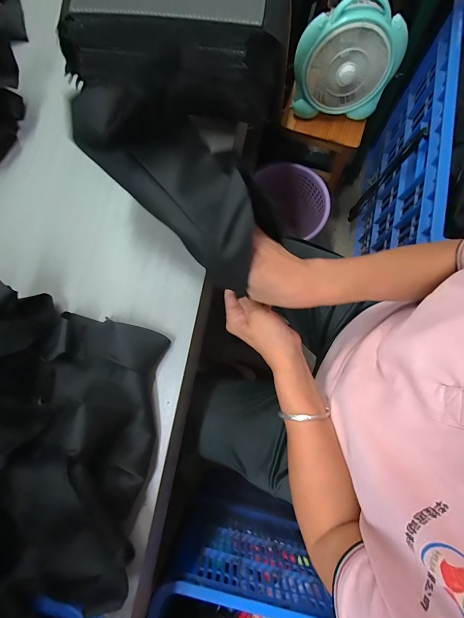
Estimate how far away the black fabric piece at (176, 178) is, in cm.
30.9
